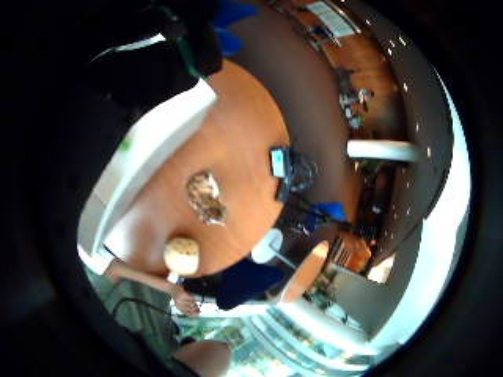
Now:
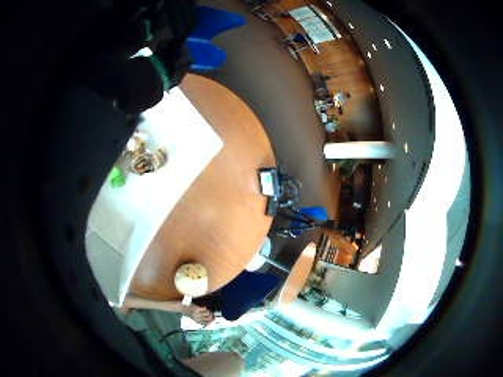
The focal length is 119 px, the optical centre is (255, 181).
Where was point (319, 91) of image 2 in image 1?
[343, 86]
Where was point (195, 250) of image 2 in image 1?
[192, 225]
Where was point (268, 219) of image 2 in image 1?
[277, 204]
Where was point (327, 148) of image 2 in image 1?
[350, 145]
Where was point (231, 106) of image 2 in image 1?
[243, 82]
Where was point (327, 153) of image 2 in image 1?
[350, 150]
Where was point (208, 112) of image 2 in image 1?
[218, 86]
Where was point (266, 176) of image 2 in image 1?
[277, 155]
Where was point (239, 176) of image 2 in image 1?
[248, 152]
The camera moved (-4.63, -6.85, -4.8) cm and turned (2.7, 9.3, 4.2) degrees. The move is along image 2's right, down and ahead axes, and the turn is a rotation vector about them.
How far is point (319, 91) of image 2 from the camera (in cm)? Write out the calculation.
In image 1: (343, 86)
Lens distortion: too large to triangulate
Depth ≈ 356.3 cm
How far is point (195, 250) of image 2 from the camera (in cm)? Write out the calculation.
In image 1: (192, 225)
Lens distortion: too large to triangulate
Depth ≈ 37.1 cm
